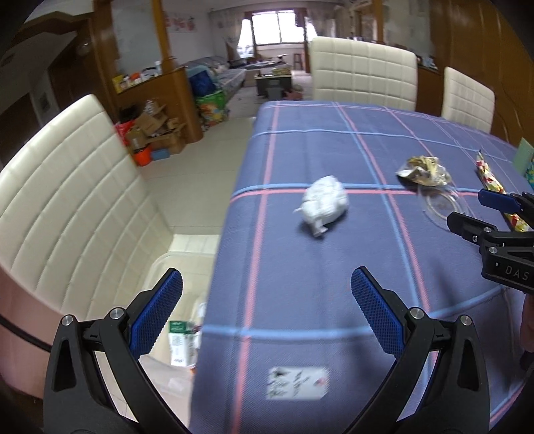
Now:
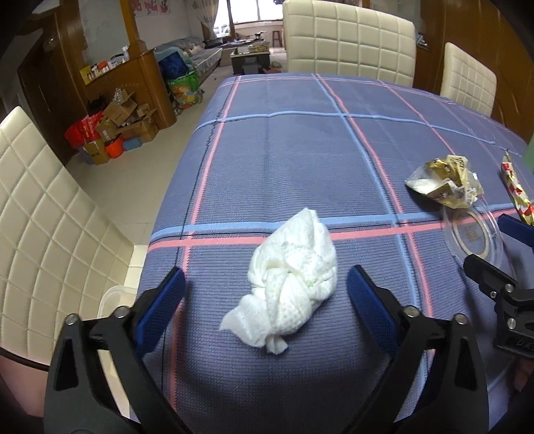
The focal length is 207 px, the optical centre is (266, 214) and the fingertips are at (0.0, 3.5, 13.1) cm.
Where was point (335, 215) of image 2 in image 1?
[346, 182]
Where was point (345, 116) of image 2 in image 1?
[354, 133]
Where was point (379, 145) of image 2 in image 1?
[376, 151]
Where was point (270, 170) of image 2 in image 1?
[308, 161]
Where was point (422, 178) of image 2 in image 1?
[405, 169]
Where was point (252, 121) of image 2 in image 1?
[294, 134]
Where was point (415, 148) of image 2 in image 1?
[402, 153]
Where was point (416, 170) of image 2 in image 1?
[402, 165]
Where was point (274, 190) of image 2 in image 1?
[311, 170]
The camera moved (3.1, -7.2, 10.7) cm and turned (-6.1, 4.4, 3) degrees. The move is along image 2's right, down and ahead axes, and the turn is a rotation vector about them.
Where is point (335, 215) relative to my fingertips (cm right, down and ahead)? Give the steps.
Match in image 1: (346, 182)
Lens distortion: small
Corrected for the turn = (346, 182) rotated by (6.1, -4.4, -3) degrees = (327, 156)
Shift in y = 156 - 215 = -59 px
Pixels from centre = 156 - 214 = -58 px
Depth = (focal length · move down - pixels from centre · move ahead) / shift = (207 · (-7.2) - (-58) · 10.7) / (-59) = (-1490.4 - (-620.6)) / (-59) = -869.8 / (-59) = 14.7 cm
Right of the camera ≈ 5.1 cm
Down from the camera ≈ 0.0 cm
Offset = (right, down, depth) - fingertips = (5.1, 0.0, 14.7) - (0.0, 3.5, 13.1) = (5.1, -3.5, 1.6) cm
Would the fingertips close on that exact spot? no
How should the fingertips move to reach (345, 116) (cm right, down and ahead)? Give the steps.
Match in image 1: (354, 133)
Lens distortion: too large to triangulate
Estimated depth ≈ 22.5 cm
Right of the camera ≈ 9.9 cm
Down from the camera ≈ -12.4 cm
Offset = (right, down, depth) - fingertips = (9.9, -12.4, 22.5) - (0.0, 3.5, 13.1) = (9.9, -15.9, 9.4) cm
Would the fingertips close on that exact spot? no
